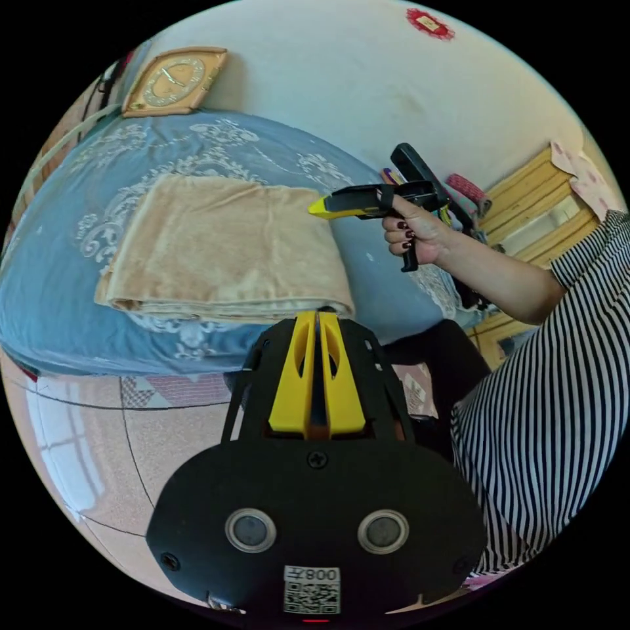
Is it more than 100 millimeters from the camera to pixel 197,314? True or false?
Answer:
True.
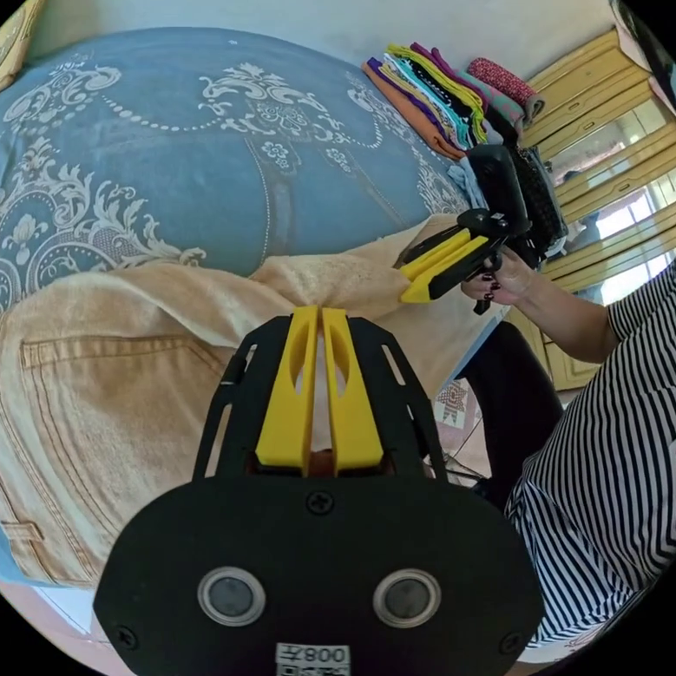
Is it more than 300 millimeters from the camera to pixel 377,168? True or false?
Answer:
True.
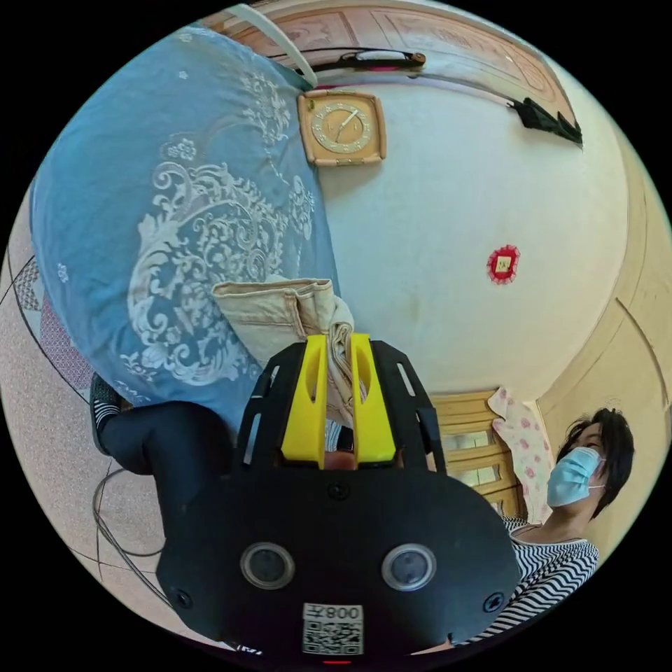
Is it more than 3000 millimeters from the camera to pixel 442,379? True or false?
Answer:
False.
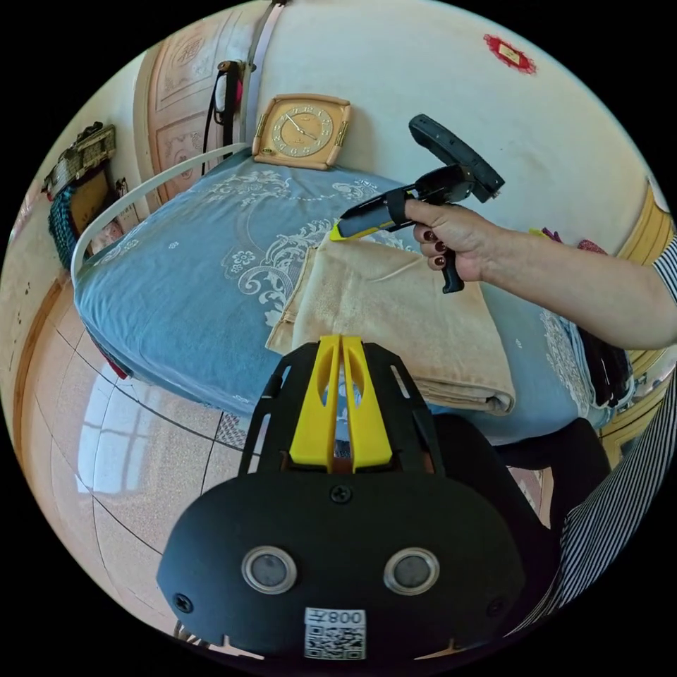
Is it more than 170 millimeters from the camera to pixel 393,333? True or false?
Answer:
True.
